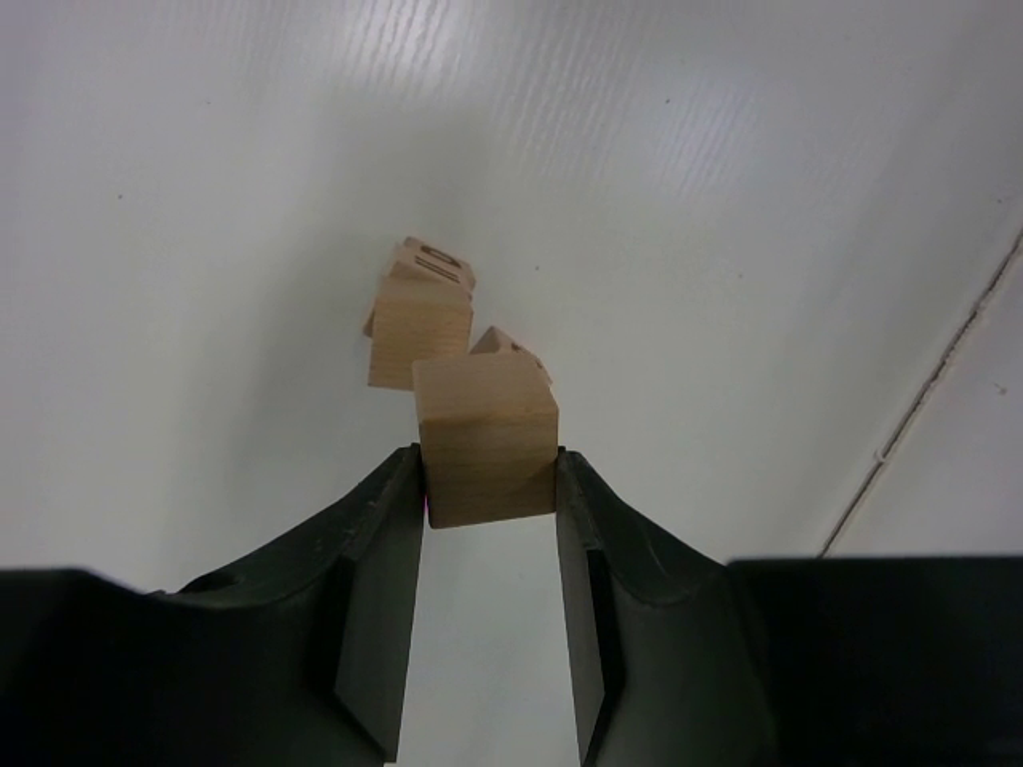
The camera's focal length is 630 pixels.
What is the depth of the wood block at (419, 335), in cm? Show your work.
Physical span ≈ 2.9 cm
Edges: (374, 332), (468, 339)
Apparent span = √((468 - 374)² + (339 - 332)²) = 94 px
Distance from the camera = focal length × physical span / apparent span = 630 × 2.9 / 94 = 19.4 cm
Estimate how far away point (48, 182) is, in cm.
23.6
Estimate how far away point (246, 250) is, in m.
0.26
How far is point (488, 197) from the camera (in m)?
0.27
